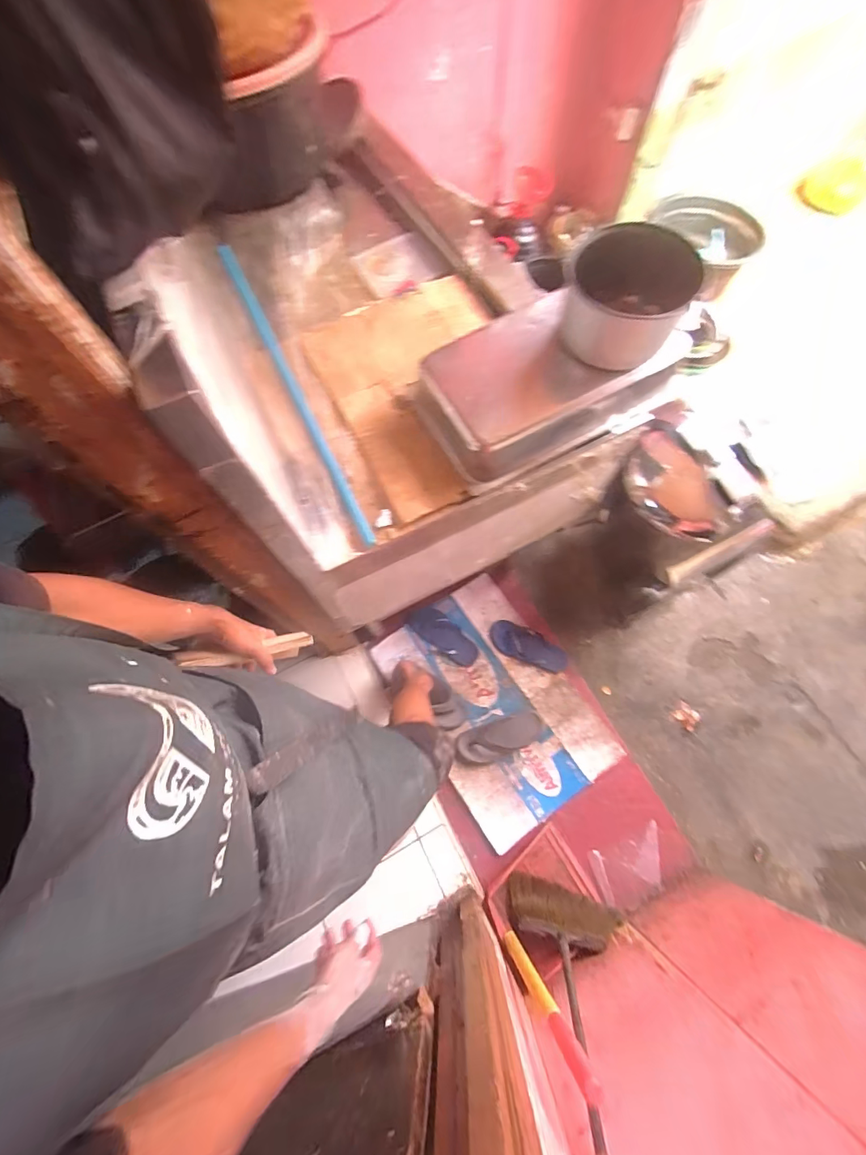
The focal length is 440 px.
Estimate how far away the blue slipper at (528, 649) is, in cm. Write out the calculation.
Edges: (489, 629), (567, 665)
Actual span across the view ≈ 27.8 cm
Span in the image = sqrt((567 - 489)^2 + (665 - 629)^2) = 86 px
Depth = focal length * actual span / span in the image = 440 * 27.8 / 86 = 142.2 cm
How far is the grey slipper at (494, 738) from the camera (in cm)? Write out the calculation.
Edges: (456, 756), (542, 721)
Actual span across the view ≈ 27.8 cm
Span in the image = sqrt((542 - 456)^2 + (756 - 721)^2) = 93 px
Depth = focal length * actual span / span in the image = 440 * 27.8 / 93 = 131.5 cm
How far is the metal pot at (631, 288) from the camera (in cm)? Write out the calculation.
Edges: (628, 222), (628, 372)
Actual span across the view ≈ 27.1 cm
Span in the image = 372 - 222 = 150 px
Depth = focal length * actual span / span in the image = 440 * 27.1 / 150 = 79.5 cm
